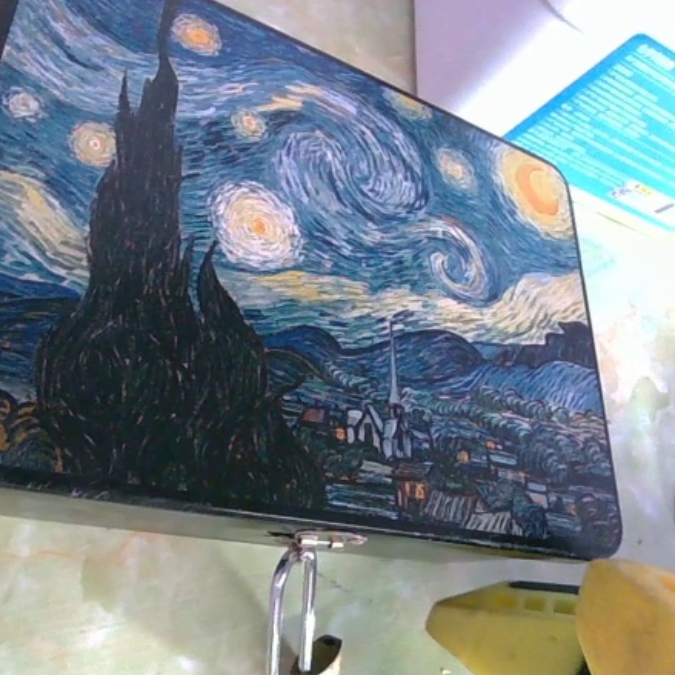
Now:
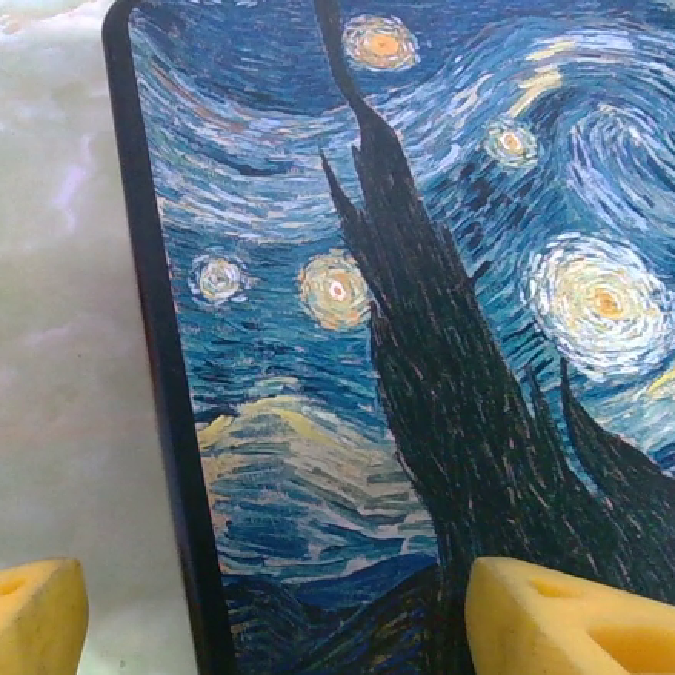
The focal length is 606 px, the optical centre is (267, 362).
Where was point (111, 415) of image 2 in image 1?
out of view
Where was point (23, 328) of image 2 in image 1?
out of view
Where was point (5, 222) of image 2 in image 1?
out of view
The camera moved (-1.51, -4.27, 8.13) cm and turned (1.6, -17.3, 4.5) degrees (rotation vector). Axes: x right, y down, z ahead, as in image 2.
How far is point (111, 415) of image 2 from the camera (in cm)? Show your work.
Same point in image 1: out of view, so can't triangulate
Estimated depth ≈ 18.2 cm
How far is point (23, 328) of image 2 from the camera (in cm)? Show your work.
Same point in image 1: out of view, so can't triangulate
Estimated depth ≈ 18.8 cm
